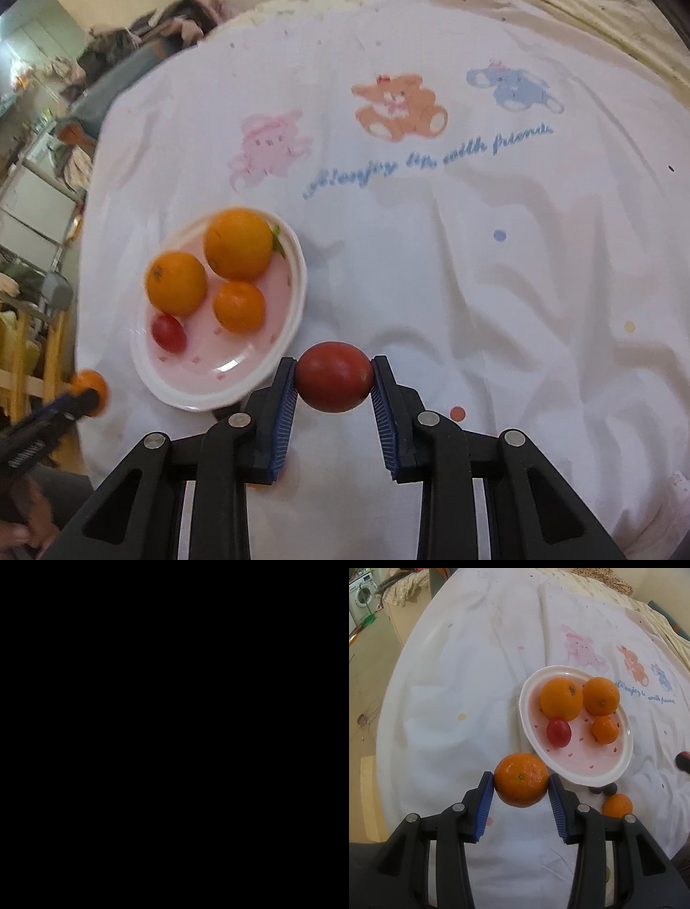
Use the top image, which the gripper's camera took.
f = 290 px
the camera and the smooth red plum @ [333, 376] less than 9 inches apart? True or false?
True.
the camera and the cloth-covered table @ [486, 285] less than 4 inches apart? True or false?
False.
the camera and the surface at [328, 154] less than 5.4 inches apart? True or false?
False.
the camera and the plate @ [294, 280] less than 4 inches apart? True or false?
False.
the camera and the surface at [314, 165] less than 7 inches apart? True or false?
False.
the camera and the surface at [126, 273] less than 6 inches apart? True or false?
False.
